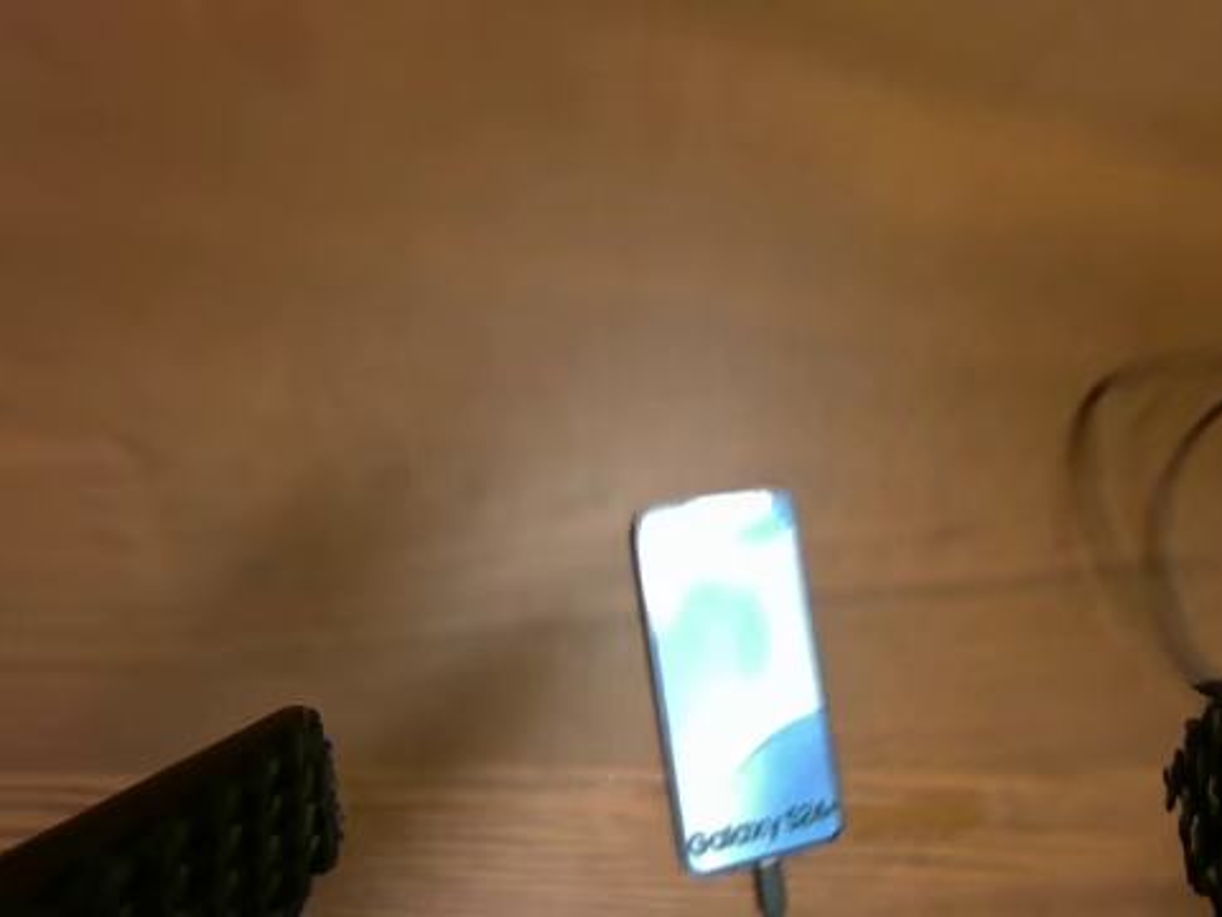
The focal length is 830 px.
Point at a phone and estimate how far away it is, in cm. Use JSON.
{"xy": [744, 727], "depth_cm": 36.6}
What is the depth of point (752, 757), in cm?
36.5
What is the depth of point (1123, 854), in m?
0.42
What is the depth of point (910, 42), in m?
0.46
